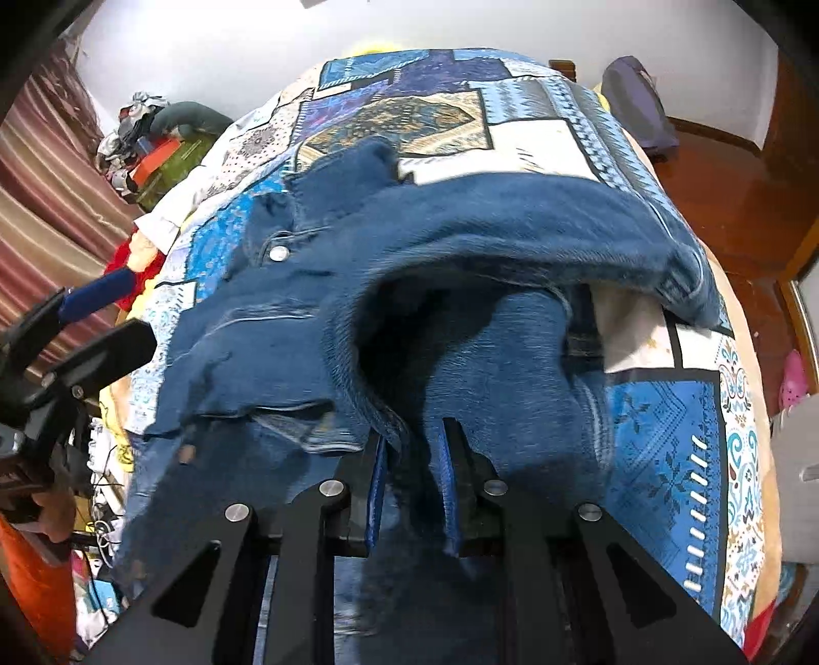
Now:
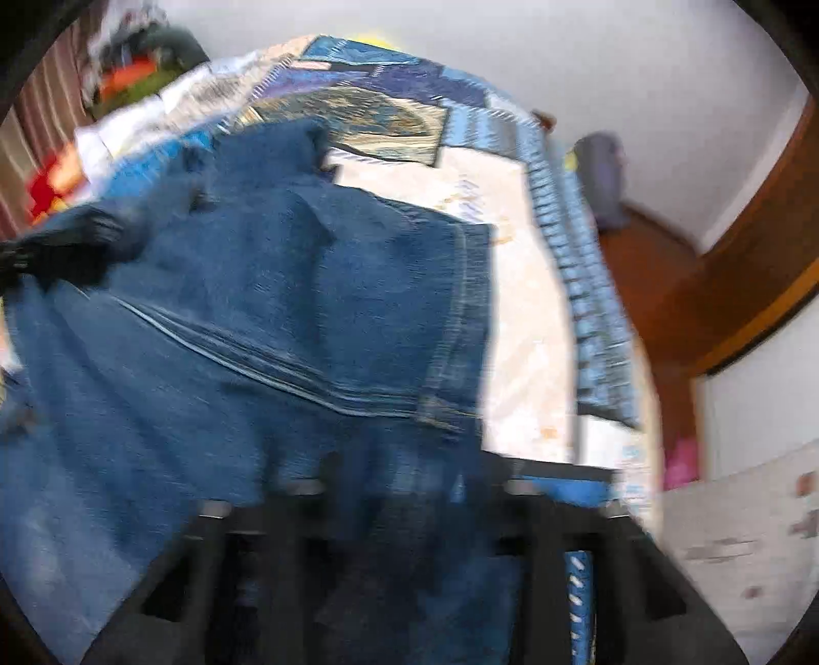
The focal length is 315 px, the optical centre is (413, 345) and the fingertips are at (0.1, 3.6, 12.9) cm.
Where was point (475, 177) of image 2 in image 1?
[527, 147]
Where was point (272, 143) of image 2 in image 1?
[348, 171]
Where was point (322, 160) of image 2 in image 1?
[397, 172]
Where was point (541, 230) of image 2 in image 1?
[600, 177]
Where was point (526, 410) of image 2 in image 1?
[629, 329]
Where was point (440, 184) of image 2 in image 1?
[503, 162]
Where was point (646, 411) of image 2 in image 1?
[732, 318]
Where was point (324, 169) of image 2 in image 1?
[401, 178]
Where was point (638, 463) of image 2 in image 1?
[733, 365]
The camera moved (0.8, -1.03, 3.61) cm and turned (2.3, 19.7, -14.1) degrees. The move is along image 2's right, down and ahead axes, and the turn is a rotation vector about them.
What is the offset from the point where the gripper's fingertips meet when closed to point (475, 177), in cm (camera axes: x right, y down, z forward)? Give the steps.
In image 1: (527, 147)
Lens distortion: too large to triangulate
Depth by eye ≈ 25.1 cm
Right of the camera ≈ 5.6 cm
Down from the camera ≈ -15.1 cm
From the fingertips = (right, down, depth) - fingertips = (5.6, -15.1, 25.1) - (0.1, 3.6, 12.9) = (5.5, -18.7, 12.2) cm
Between the fingers? no
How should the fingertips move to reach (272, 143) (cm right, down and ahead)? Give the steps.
In image 1: (348, 171)
Lens distortion: too large to triangulate
Depth by eye ≈ 19.6 cm
Right of the camera ≈ -11.3 cm
Down from the camera ≈ -16.2 cm
From the fingertips = (right, down, depth) - fingertips = (-11.3, -16.2, 19.6) - (0.1, 3.6, 12.9) = (-11.4, -19.8, 6.7) cm
Between the fingers? no
